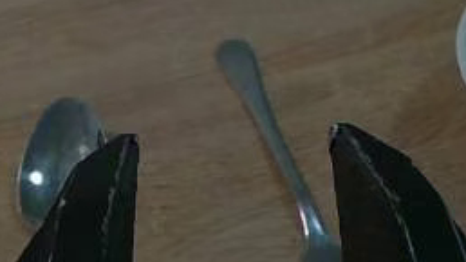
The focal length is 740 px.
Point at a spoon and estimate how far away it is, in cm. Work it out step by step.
Location: (56, 156)
Endpoints: (18, 197), (89, 106)
Apparent span = sqrt((89 - 18)^2 + (197 - 106)^2) = 115 px
Actual span: about 4.8 cm
Distance = focal length * actual span / apparent span = 740 * 4.8 / 115 = 30.9 cm
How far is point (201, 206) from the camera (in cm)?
29.6
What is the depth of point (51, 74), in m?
0.371
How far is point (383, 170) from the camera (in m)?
0.090
